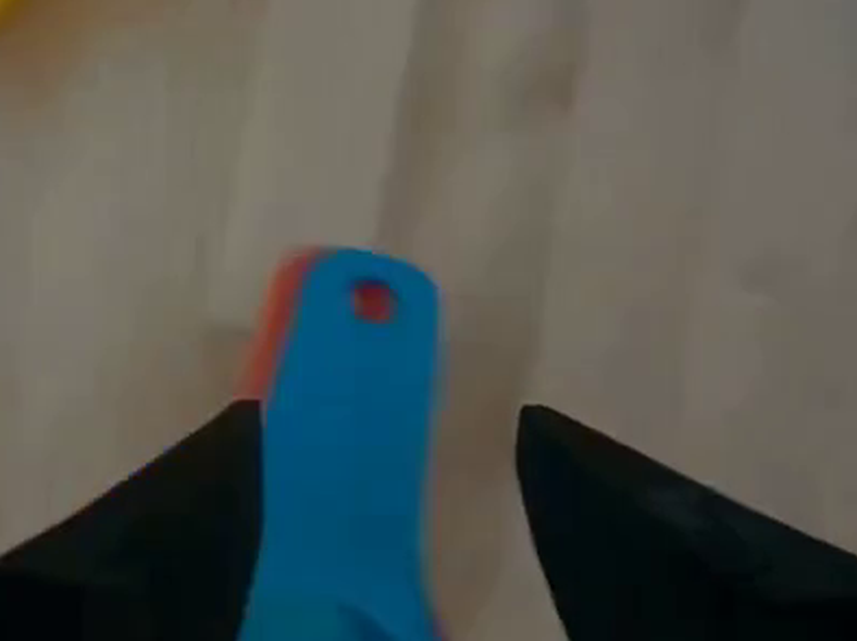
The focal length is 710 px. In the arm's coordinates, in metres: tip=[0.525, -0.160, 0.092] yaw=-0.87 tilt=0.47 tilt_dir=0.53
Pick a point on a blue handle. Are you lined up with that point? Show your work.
Blue handle: pixel (349, 424)
Spot straight below the gripper: (385, 436)
Error right in the image ≈ -0.007 m
Error up in the image ≈ 0.002 m
Image right, in the arm's axes = (cos(yaw), sin(yaw)) = (cos(-0.87), sin(-0.87)) = (0.645, -0.764)
Image up, in the arm's axes = (-sin(yaw), cos(yaw)) = (0.764, 0.645)
Move = error right * image right + error up * image up = -0.007 * (0.645, -0.764) + 0.002 * (0.764, 0.645) = (-0.003, 0.007) m
New position = tip + move = (0.525, -0.160) + (-0.003, 0.007) = (0.522, -0.153) m
Length of the move = sqrt((-0.003)^2 + 0.007^2) = 0.008 m
Lined up (within 0.02 m)? 0.008 < 0.02, so yes
